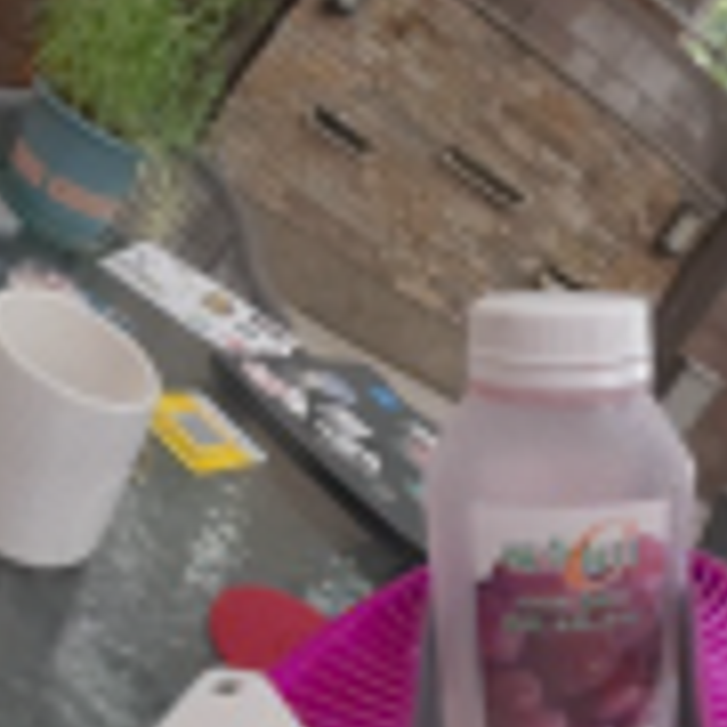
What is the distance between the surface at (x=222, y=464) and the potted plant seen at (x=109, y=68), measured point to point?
0.352 m

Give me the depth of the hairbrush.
No hairbrush in view, so I can't say.

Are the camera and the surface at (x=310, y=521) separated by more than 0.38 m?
yep

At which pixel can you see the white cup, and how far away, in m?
(x=44, y=416), 0.252 m

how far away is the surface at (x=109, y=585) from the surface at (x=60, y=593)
0.031 m

